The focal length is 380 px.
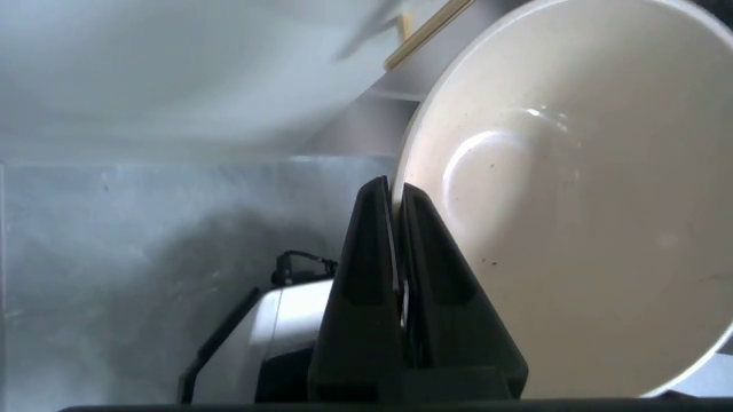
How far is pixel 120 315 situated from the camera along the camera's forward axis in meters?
0.628

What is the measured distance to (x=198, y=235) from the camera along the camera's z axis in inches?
27.09

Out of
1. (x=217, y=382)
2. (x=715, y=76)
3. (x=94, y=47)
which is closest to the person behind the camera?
(x=715, y=76)

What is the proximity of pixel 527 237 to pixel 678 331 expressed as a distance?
0.064 m

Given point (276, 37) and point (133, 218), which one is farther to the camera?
point (133, 218)

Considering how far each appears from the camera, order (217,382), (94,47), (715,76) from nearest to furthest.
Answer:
(715,76)
(94,47)
(217,382)

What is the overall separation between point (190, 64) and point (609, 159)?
29.8 centimetres

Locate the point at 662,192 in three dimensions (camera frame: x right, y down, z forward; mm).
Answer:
(121, -7, 150)

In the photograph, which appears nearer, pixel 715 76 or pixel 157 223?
pixel 715 76

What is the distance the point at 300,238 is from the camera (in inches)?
31.16

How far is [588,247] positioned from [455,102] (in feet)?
0.299

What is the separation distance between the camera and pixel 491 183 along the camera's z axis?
165 millimetres

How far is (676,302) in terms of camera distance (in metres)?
0.145

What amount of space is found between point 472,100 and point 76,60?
11.44 inches

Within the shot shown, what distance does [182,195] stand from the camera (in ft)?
2.210

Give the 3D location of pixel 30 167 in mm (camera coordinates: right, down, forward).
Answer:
(-516, -66, 561)

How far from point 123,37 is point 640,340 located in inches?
13.34

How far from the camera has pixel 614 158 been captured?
15.6 cm

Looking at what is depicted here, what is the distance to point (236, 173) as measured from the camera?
0.723m

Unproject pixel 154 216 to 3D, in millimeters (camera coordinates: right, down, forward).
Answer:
(-375, 11, 650)

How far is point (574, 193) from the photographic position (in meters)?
0.165

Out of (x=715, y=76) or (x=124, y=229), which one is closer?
(x=715, y=76)
